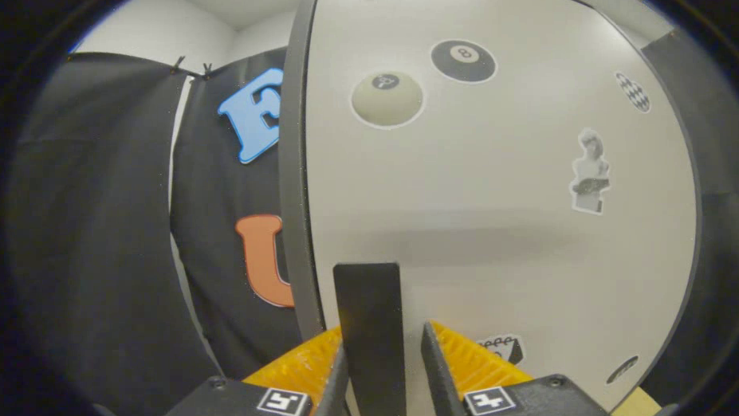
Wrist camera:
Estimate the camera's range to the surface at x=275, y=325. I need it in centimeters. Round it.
73cm

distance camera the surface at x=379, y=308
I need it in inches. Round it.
5in

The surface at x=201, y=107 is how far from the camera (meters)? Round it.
0.81m

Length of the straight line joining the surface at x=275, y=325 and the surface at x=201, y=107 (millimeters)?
1014mm

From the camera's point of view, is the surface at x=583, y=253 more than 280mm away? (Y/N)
N

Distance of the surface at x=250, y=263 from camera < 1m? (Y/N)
Y

